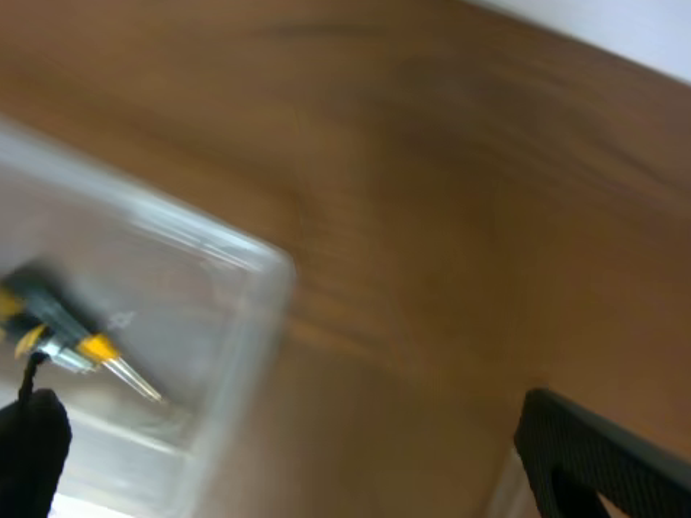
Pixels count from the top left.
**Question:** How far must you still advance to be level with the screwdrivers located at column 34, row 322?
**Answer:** It's 0.236 meters.

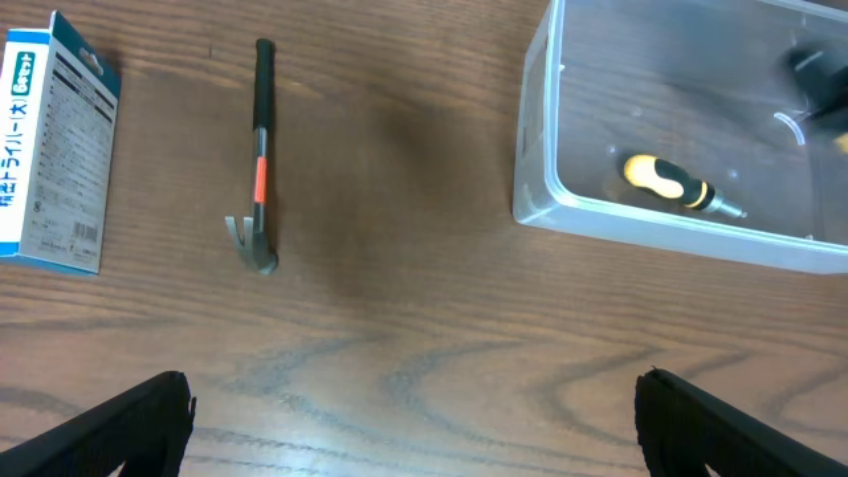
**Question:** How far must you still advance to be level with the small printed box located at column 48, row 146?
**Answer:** It's 0.171 meters.

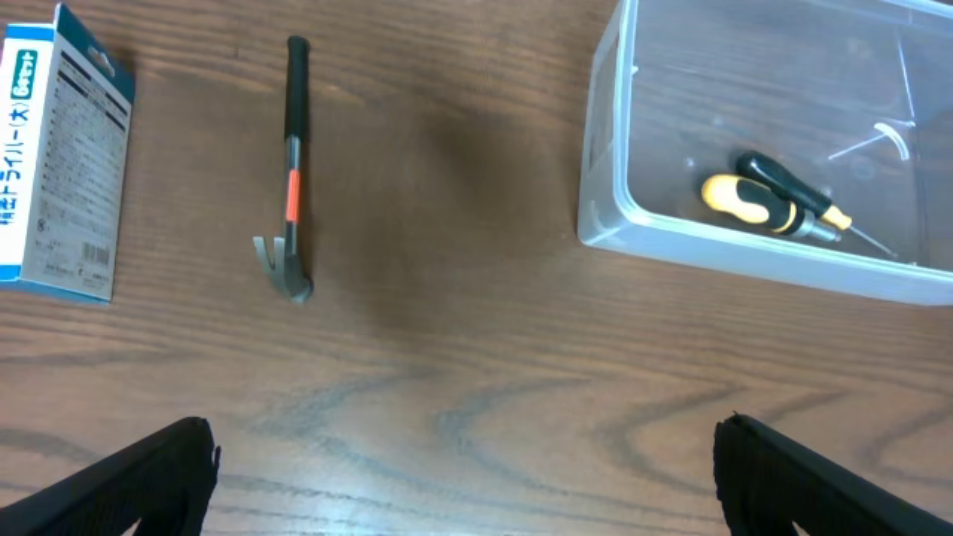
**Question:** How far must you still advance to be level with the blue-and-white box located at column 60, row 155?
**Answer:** It's 0.176 meters.

